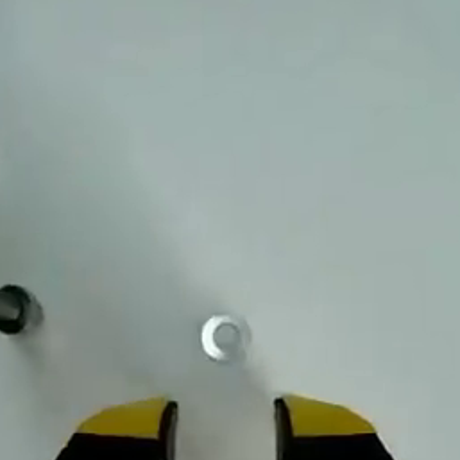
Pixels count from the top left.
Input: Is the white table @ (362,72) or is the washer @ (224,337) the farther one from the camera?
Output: the white table
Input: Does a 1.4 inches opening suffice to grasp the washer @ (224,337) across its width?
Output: yep
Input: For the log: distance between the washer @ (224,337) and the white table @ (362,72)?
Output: 0.169 meters
